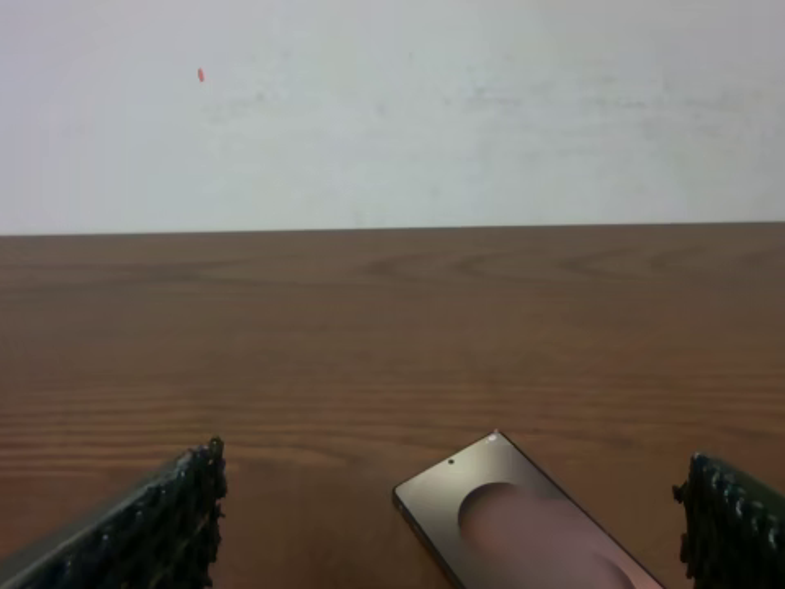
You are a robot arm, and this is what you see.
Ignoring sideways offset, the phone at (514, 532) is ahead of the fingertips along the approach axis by 118 mm.
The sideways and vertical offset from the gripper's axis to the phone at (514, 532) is 25 mm right and 155 mm down.
